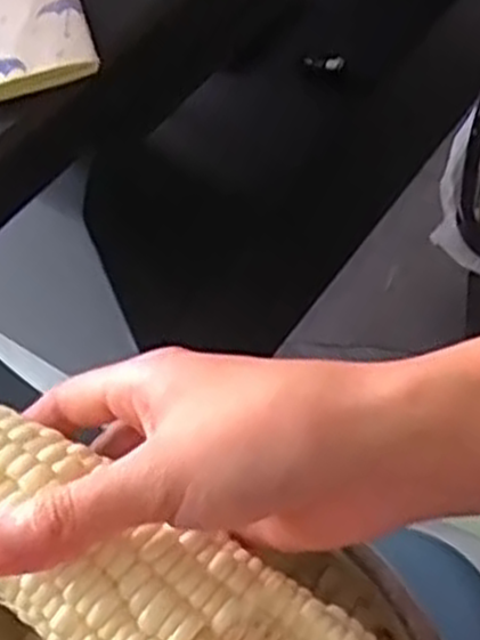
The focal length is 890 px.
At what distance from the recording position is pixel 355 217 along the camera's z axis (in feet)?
2.284

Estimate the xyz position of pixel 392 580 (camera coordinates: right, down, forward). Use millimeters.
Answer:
(54, 92, 315)

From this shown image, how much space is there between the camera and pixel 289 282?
0.701 metres

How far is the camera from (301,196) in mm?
687

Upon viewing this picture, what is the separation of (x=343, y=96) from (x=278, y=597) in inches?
19.14

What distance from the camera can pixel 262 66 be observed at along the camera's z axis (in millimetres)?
659

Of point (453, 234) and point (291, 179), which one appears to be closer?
point (453, 234)

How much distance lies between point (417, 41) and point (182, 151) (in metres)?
0.382

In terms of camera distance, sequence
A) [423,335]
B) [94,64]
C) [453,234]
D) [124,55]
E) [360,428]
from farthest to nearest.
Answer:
[423,335], [124,55], [453,234], [94,64], [360,428]

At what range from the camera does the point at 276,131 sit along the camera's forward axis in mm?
675

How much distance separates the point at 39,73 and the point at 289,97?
0.356 m

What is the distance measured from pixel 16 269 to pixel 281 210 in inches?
8.32

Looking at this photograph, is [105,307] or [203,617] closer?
[203,617]

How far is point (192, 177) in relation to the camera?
67.3 centimetres

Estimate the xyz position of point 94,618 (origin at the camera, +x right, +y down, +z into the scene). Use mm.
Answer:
(-39, 80, 247)

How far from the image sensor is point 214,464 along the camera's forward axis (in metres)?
0.230

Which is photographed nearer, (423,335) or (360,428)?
(360,428)

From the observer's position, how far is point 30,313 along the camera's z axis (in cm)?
71.5

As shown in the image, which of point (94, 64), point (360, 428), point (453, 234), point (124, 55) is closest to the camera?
point (360, 428)

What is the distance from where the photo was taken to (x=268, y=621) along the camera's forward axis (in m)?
0.257

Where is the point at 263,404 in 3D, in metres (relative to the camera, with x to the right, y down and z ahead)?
(0.006, 0.022, 0.232)

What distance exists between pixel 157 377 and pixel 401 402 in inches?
2.98

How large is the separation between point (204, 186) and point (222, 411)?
45.7 cm
